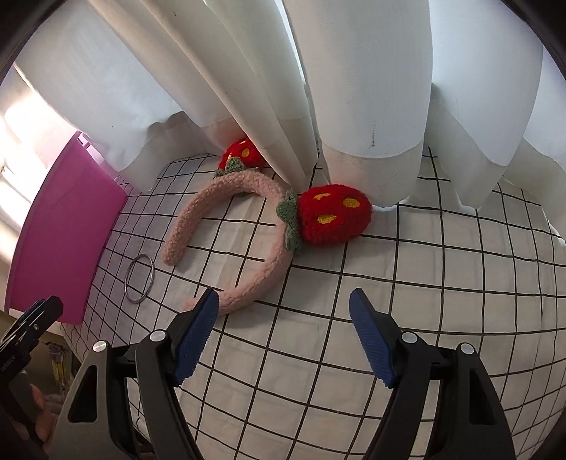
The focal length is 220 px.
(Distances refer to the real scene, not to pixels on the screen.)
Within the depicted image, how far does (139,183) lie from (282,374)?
1.243 ft

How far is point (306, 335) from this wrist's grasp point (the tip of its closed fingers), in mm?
58

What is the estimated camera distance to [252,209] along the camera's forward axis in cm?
23.9

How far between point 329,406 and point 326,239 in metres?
0.139

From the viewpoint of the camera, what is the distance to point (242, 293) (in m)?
0.172

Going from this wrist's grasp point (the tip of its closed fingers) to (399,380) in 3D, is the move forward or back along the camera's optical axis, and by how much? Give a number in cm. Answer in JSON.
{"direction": "back", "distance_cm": 7.7}

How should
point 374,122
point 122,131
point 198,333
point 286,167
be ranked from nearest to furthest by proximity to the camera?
point 198,333 < point 374,122 < point 286,167 < point 122,131

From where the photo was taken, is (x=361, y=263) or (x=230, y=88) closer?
(x=230, y=88)

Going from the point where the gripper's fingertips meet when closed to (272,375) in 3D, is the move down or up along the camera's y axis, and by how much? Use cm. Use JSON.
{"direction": "down", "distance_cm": 7.6}

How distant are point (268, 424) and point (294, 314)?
106 millimetres

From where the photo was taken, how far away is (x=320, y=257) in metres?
0.193

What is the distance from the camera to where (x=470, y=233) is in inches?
6.09

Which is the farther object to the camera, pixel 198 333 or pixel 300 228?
pixel 300 228

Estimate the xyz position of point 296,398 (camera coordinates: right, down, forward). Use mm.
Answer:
(10, 129, 145)

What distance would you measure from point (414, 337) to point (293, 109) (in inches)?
7.45

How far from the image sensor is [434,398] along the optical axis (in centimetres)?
10.9

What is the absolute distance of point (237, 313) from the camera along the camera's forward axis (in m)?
0.192

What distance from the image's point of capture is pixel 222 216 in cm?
24.9

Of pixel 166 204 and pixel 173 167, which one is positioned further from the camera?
pixel 173 167

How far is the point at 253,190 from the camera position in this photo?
9.13 inches

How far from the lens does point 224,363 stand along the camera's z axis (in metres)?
0.174

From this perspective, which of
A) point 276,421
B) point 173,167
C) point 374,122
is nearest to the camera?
point 374,122

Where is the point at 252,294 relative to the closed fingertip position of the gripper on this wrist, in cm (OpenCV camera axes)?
(-2.7, 0.6, 4.5)

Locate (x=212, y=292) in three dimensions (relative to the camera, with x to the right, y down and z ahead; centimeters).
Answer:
(-3.7, 2.6, 10.5)

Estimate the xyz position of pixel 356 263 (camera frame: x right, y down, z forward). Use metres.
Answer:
(0.062, 0.019, 0.181)

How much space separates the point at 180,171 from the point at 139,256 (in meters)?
0.158

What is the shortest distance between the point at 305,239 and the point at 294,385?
0.407 ft
